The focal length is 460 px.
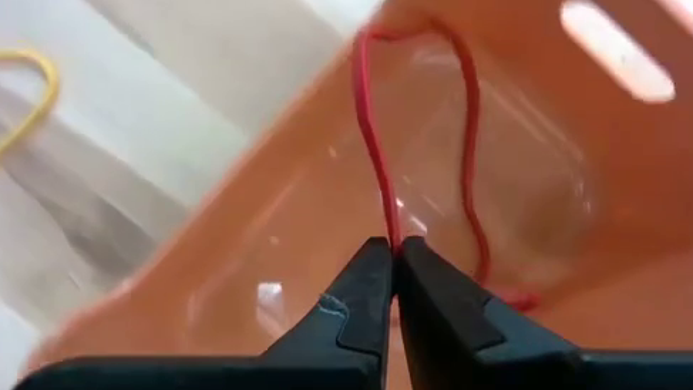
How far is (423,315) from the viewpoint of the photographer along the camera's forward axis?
8.0cm

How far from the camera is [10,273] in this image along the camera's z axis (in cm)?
14.5

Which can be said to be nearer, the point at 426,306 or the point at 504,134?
the point at 426,306

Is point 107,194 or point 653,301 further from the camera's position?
point 107,194

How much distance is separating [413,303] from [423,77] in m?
0.08

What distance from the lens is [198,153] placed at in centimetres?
14.7

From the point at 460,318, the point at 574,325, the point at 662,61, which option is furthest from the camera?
the point at 574,325

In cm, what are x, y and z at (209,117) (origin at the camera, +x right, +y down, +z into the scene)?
(-4.3, -2.5, 14.7)

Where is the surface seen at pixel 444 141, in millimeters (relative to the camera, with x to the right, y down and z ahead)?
(31, -17, 146)

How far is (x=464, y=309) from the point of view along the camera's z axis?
0.07 metres

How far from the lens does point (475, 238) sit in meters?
0.15

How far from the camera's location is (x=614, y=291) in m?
0.12

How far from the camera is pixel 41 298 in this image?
146 millimetres

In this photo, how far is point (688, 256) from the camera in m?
0.11

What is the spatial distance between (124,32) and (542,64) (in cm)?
12.8

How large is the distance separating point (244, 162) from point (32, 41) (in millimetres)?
81

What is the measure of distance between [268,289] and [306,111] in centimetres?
5.6

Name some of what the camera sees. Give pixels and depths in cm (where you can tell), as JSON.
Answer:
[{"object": "orange basket", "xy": [586, 172], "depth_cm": 14.1}, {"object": "red rubber band", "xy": [387, 114]}]
